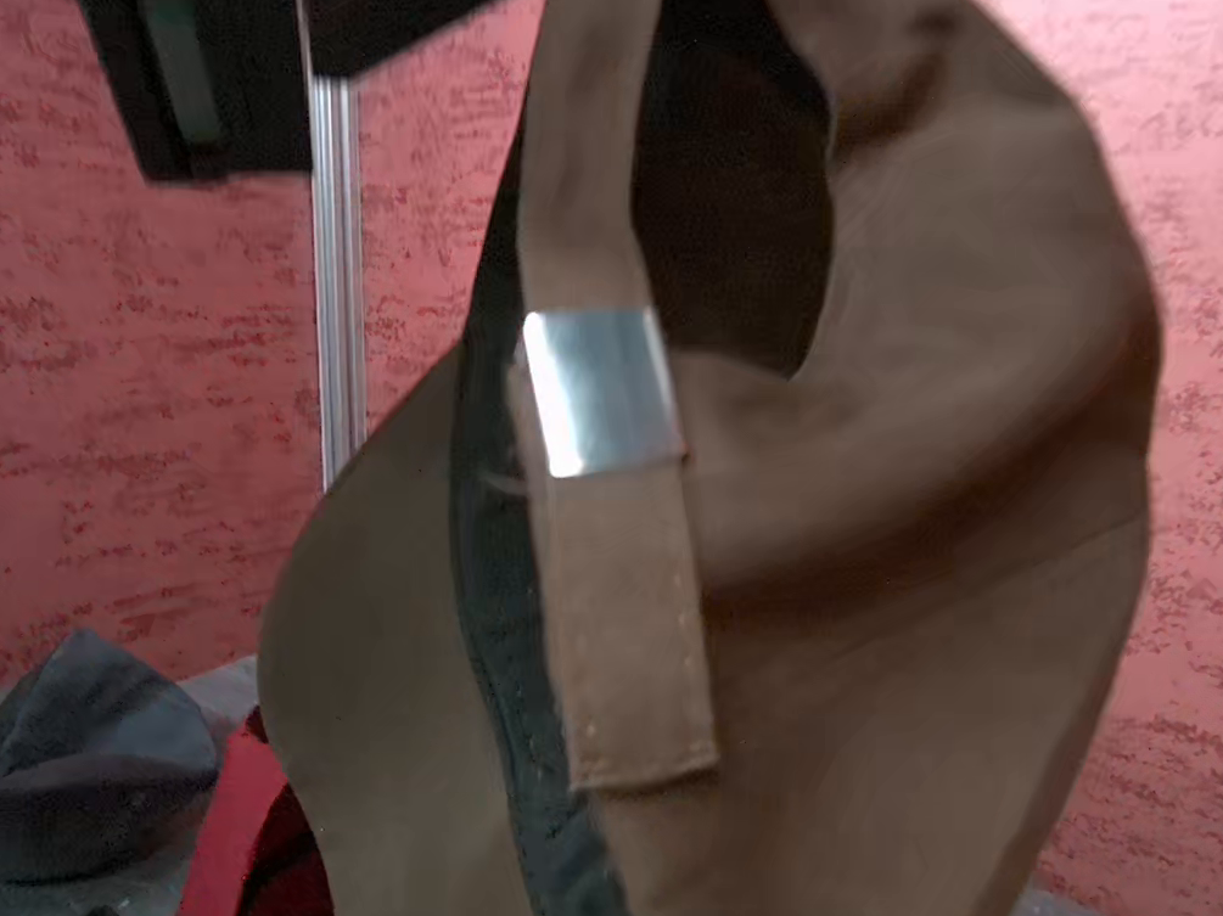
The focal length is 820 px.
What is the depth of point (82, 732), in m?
0.562
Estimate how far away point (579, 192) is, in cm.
12.1
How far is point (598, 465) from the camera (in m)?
0.112
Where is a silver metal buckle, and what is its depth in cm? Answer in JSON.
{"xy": [596, 353], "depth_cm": 11.6}
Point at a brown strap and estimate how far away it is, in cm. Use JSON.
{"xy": [612, 521], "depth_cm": 11.1}
